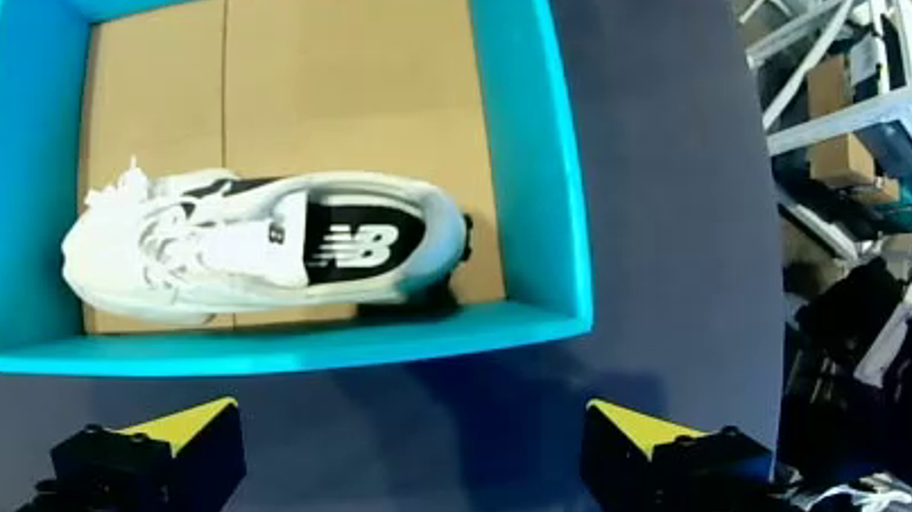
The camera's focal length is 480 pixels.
The white sneaker measures 7.5 cm across.
